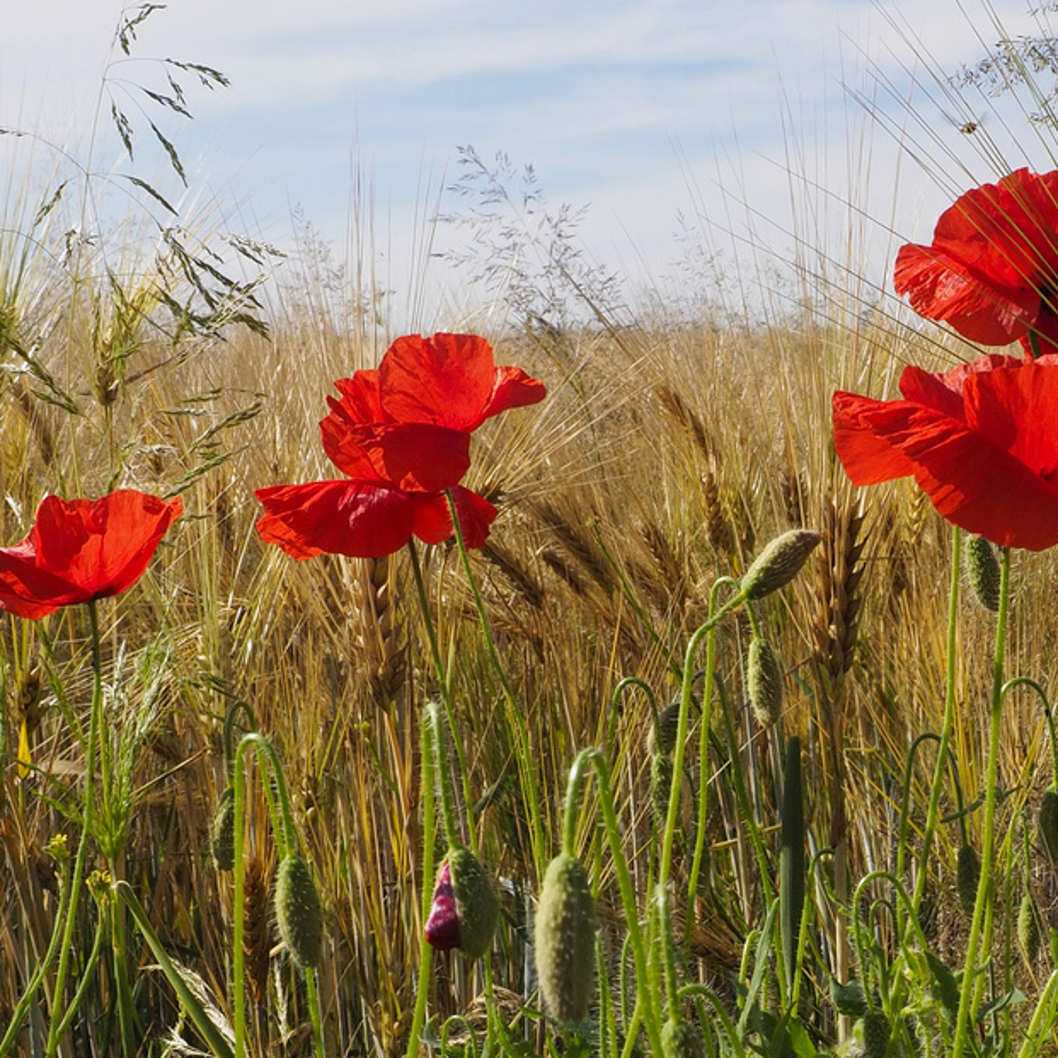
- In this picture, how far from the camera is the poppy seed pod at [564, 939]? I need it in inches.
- 13.4 inches.
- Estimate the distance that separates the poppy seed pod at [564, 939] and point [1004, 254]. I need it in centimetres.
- 20.0 centimetres.
